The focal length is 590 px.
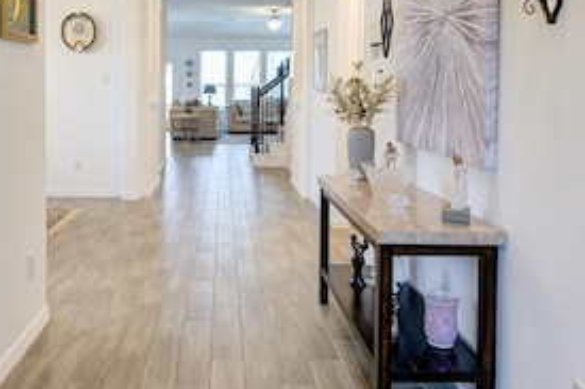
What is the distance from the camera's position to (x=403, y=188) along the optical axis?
8.49 feet

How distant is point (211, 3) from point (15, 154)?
8.73m

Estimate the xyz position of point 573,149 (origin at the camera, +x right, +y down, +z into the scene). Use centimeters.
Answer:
(77, -14, 179)

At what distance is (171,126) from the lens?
12.3 m

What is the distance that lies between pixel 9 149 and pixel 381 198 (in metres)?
1.61

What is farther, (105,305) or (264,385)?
(105,305)

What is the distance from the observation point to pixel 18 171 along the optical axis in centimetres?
255

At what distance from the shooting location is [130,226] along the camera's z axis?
5070 millimetres

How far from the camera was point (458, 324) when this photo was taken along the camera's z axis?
8.68ft

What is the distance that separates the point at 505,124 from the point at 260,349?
4.96ft

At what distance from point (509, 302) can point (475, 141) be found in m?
0.57

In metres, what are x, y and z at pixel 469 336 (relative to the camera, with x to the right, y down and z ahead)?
(0.67, 0.53, 2.58)

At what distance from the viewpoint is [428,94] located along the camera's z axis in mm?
2674

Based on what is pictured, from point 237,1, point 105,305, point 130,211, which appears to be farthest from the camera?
point 237,1

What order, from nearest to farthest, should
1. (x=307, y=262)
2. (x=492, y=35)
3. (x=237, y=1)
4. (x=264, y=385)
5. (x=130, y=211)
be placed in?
1. (x=492, y=35)
2. (x=264, y=385)
3. (x=307, y=262)
4. (x=130, y=211)
5. (x=237, y=1)

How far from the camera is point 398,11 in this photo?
9.93ft

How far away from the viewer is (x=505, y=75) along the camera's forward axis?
2.14m

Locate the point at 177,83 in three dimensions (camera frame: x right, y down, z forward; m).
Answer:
(-3.30, -3.18, 16.36)

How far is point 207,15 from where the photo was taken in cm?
1269

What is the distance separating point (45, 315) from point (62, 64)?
12.3 ft

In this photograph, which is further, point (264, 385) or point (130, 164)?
point (130, 164)

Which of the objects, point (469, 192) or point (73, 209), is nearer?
point (469, 192)

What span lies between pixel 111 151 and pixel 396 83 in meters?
3.92
